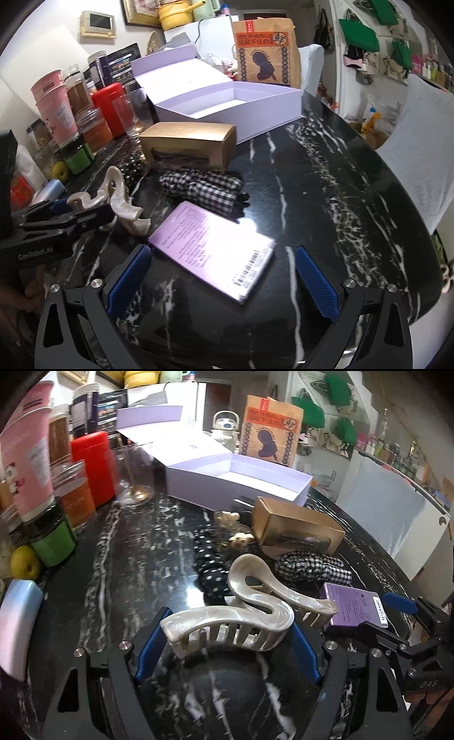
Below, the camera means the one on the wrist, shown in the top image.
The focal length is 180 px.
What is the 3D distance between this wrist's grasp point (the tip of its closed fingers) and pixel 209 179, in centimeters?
6.2

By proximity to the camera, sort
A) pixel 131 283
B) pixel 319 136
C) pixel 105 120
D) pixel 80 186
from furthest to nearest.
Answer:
1. pixel 105 120
2. pixel 80 186
3. pixel 319 136
4. pixel 131 283

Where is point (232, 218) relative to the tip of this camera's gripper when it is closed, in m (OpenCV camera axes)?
(0.007, -0.014, 0.027)

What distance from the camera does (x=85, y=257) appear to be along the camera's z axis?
0.144 m

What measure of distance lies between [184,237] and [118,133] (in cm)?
42.8

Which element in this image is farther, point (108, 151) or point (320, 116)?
point (108, 151)

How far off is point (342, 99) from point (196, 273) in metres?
2.246

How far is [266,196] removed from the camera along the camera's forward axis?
0.169 m

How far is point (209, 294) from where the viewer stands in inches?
4.32

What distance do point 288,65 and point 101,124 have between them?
1.545 feet

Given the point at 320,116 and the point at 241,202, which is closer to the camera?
the point at 241,202

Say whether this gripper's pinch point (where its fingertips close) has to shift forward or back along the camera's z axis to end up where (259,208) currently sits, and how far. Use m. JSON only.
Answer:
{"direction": "forward", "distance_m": 0.031}

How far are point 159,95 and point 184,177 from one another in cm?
31.3

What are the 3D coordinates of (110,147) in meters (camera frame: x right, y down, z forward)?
(-0.290, -0.119, 0.370)

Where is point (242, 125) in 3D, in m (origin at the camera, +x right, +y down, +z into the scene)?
(0.027, -0.098, 0.237)

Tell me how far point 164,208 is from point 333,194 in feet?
0.586

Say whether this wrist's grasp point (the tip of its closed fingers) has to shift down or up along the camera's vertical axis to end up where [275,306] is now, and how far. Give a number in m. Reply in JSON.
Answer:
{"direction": "down", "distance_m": 0.039}

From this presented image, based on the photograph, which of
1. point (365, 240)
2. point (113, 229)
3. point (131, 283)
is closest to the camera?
point (131, 283)

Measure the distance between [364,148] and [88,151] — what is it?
1.802 ft

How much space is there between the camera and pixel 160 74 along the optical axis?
40.8cm

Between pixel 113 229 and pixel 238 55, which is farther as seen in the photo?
pixel 238 55

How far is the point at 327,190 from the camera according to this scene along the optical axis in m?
0.160

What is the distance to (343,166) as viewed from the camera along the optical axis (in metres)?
0.182

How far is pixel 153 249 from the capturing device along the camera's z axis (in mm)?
144

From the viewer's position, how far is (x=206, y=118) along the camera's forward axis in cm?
20.1

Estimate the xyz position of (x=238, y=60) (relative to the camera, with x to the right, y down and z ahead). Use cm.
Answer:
(4.0, -35.3, 36.3)

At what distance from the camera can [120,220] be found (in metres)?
0.136
